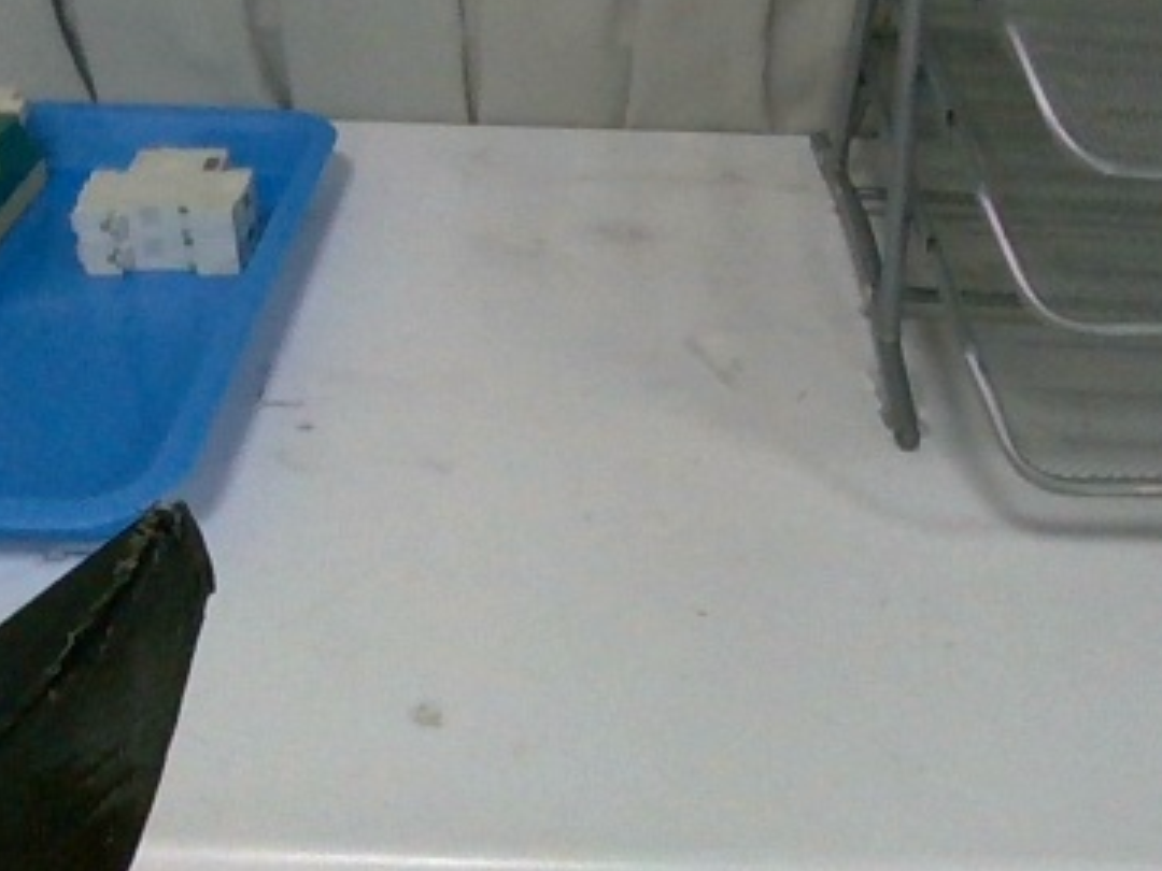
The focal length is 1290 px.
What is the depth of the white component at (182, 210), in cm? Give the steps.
Actual span: about 8.5 cm
Endpoints: (72, 214), (253, 209)
Apparent span = sqrt((253 - 72)^2 + (214 - 209)^2) = 181 px
Distance = focal length * actual span / apparent span = 1290 * 8.5 / 181 = 60.6 cm
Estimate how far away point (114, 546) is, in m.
0.09
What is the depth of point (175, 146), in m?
0.72
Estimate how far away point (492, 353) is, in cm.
57.1
